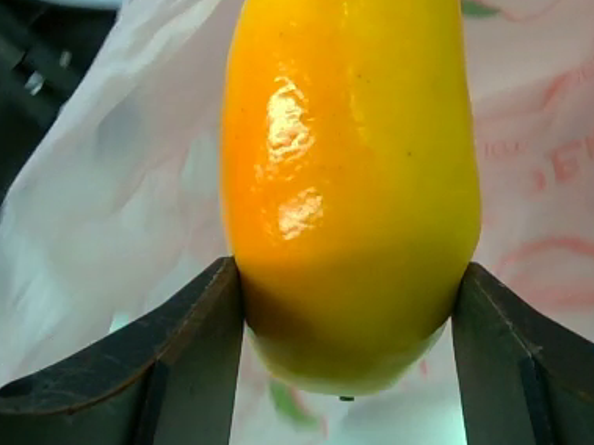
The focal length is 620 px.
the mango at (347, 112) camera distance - 12 centimetres
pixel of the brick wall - no brick wall in view
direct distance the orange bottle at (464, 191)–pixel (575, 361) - not in frame
